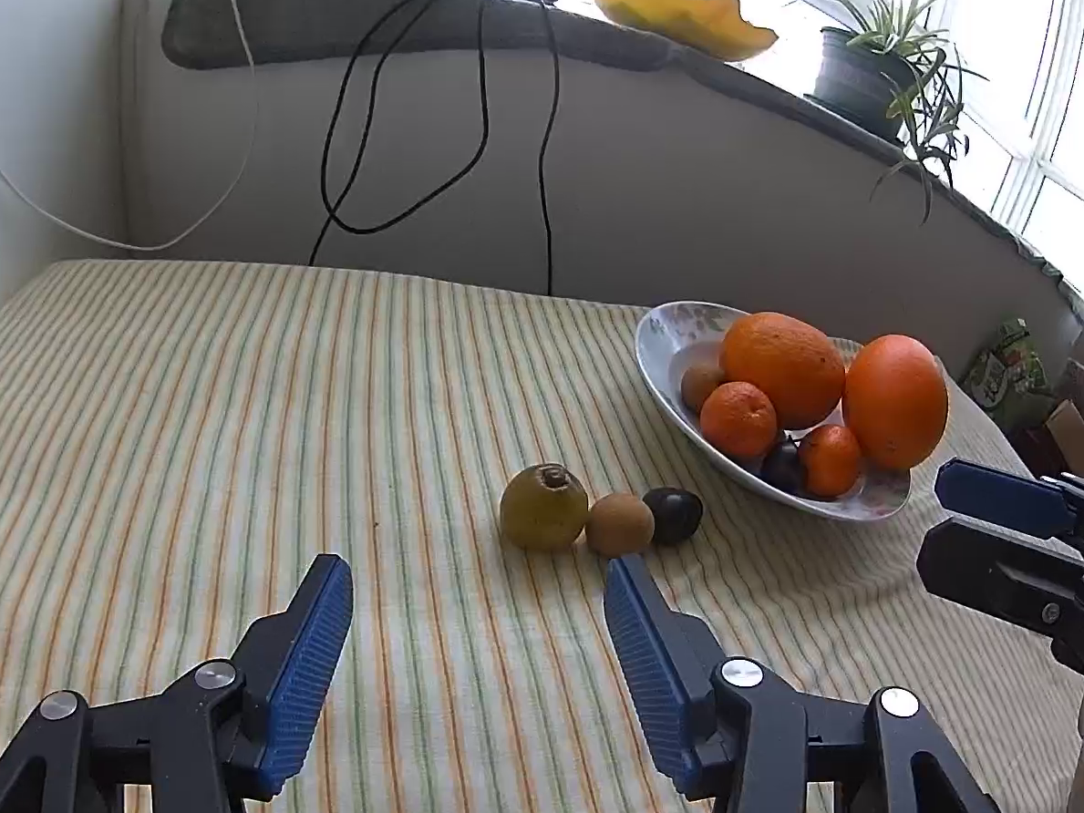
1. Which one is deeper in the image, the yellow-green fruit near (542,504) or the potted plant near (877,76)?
The potted plant
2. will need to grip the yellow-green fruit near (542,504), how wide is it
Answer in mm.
Approx. 32 mm
